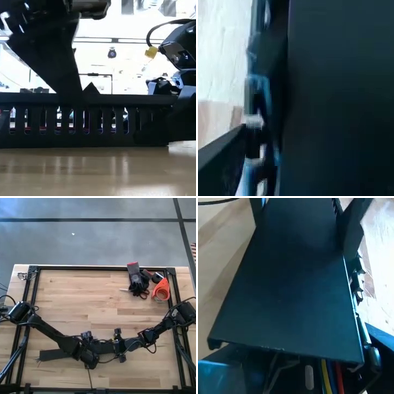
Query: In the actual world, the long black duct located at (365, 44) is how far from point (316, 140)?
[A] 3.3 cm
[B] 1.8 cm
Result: A
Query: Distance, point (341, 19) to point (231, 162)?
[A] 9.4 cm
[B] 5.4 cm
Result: B
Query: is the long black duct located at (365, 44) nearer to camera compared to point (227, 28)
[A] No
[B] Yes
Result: B
